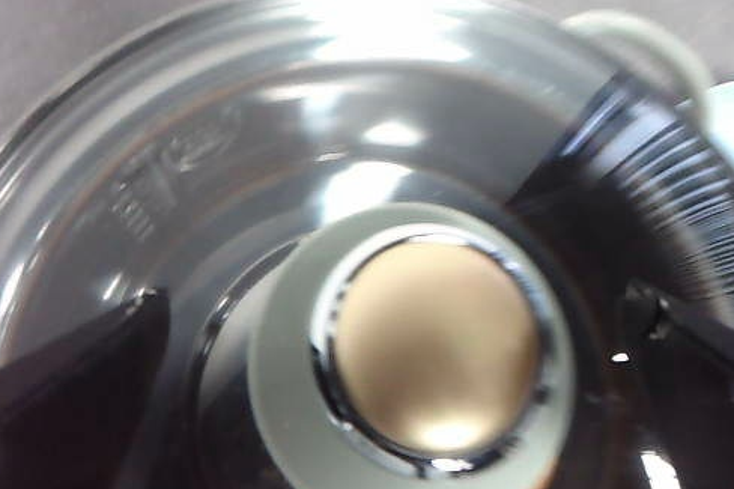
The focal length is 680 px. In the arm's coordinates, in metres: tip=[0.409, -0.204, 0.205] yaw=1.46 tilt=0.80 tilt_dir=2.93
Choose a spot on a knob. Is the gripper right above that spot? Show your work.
Knob: pixel (432, 355)
Spot straight below the gripper: (395, 306)
Offset right in the image: about 0.007 m
Offset up in the image: about -0.009 m
Image right, in the arm's axes = (cos(yaw), sin(yaw)) = (cos(1.46), sin(1.46)) = (0.111, 0.994)
Image up, in the arm's axes = (-sin(yaw), cos(yaw)) = (-0.994, 0.111)
Move = offset right * image right + offset up * image up = 0.007 * (0.111, 0.994) + (-0.009) * (-0.994, 0.111) = (0.010, 0.006) m
Goal = tip + move = (0.409, -0.204) + (0.010, 0.006) = (0.419, -0.198) m
Length of the move = sqrt(0.010^2 + 0.006^2) = 0.012 m
Lined up (within 0.02 m)? 0.012 < 0.02, so yes
